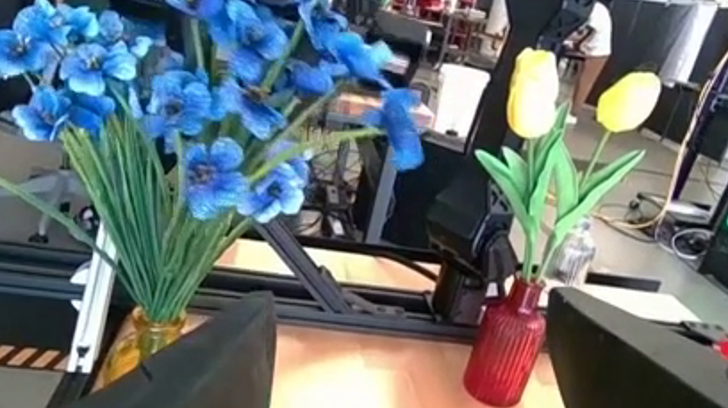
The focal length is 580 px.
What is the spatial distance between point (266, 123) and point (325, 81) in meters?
0.04

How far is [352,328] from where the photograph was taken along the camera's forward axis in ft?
2.04

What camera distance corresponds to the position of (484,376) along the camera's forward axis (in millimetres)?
553

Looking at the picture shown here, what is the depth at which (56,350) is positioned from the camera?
54.7cm

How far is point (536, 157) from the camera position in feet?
1.47

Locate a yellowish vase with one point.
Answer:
(141, 337)

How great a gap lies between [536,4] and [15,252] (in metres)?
0.58

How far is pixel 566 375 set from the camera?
0.10m

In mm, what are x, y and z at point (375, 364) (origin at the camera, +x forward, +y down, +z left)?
(578, 160, -11)

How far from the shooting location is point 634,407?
0.258 feet

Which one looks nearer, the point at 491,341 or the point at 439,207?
the point at 491,341

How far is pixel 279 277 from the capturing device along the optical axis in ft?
2.17

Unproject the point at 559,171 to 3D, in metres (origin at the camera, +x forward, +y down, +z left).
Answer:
(0.450, -0.024, -0.149)

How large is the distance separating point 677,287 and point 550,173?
320.1 centimetres

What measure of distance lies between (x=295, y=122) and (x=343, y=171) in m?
2.69

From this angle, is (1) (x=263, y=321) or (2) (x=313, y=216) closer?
(1) (x=263, y=321)

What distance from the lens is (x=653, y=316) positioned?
794mm

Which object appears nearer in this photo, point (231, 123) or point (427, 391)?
point (231, 123)
